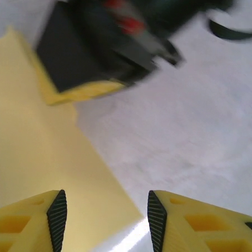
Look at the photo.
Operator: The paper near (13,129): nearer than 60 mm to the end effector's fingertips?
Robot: No.
